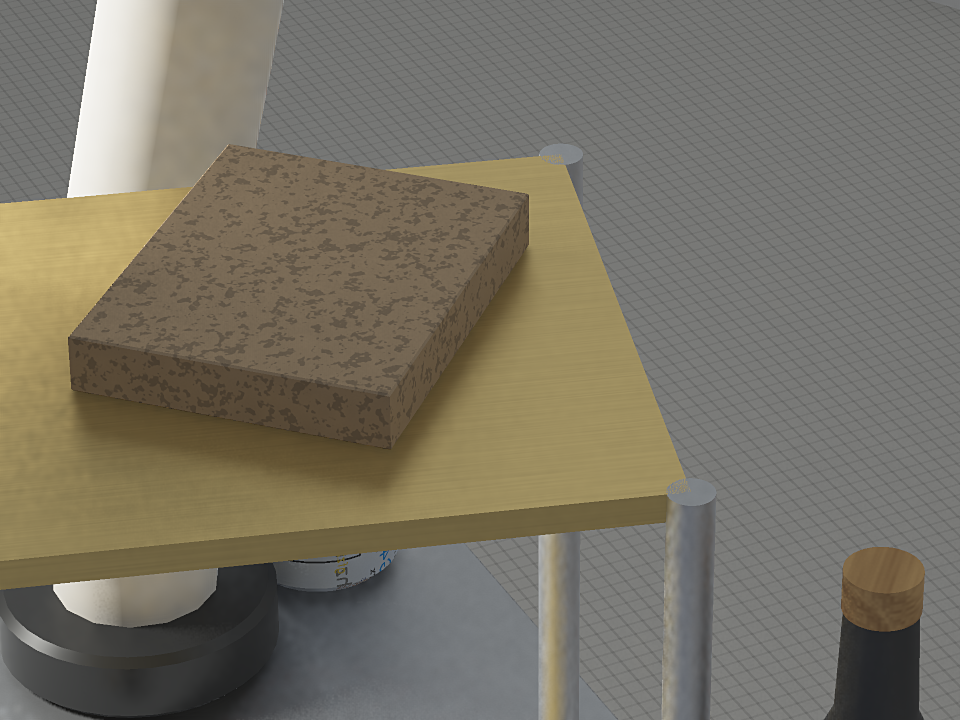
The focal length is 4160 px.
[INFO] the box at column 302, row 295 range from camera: 1.59 m
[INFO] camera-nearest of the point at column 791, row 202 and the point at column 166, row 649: The point at column 166, row 649
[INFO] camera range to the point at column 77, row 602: 1.96 m
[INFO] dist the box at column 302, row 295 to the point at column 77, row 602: 0.41 m
